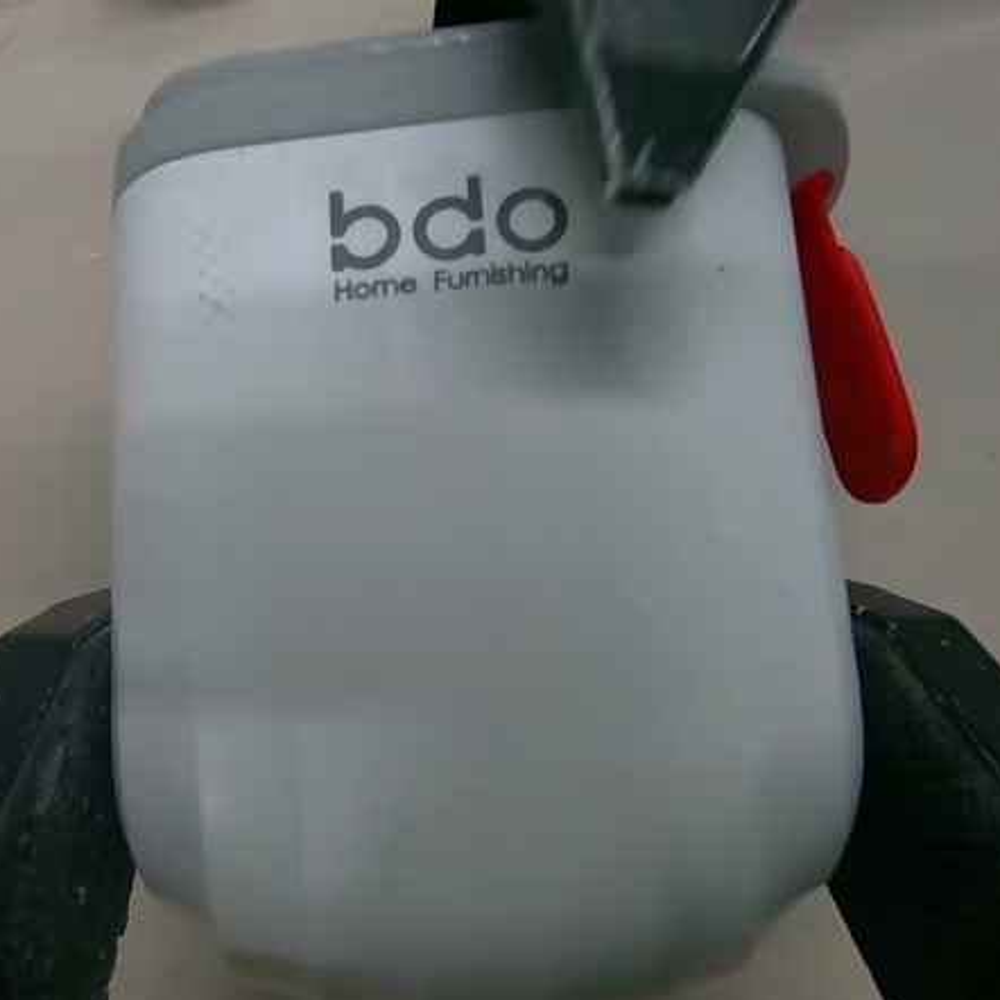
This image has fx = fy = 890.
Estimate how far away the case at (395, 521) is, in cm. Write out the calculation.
Real span ≈ 5.7 cm
Edges: (113, 529), (832, 509)
Span in the image = √((832 - 113)² + (529 - 509)²) = 719 px
Depth = focal length · real span / span in the image = 890 · 5.7 / 719 = 7.1 cm
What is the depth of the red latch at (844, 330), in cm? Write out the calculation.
Real span ≈ 3.2 cm
Edges: (803, 180), (890, 498)
Span in the image = √((890 - 803)² + (498 - 180)²) = 330 px
Depth = focal length · real span / span in the image = 890 · 3.2 / 330 = 8.6 cm
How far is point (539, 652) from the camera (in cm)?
6.7
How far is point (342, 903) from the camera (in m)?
0.07
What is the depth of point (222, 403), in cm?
7.1
